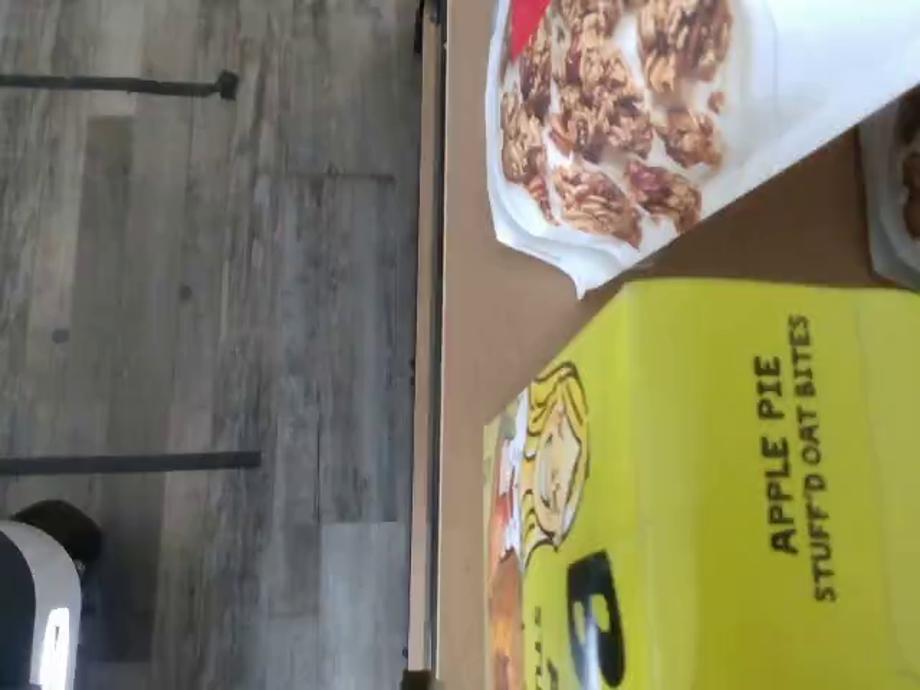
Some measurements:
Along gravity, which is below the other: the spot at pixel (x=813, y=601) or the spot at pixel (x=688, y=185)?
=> the spot at pixel (x=688, y=185)
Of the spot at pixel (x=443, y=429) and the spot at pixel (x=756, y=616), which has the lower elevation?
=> the spot at pixel (x=443, y=429)
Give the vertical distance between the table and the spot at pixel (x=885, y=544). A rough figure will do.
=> about 15 centimeters
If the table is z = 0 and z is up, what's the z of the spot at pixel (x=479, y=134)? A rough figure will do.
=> about 0 centimeters
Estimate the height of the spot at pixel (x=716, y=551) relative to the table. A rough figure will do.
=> about 15 centimeters
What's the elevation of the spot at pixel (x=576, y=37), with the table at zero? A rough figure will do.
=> about 9 centimeters
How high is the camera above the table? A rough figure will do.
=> about 27 centimeters
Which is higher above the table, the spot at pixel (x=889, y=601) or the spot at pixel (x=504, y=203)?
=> the spot at pixel (x=889, y=601)
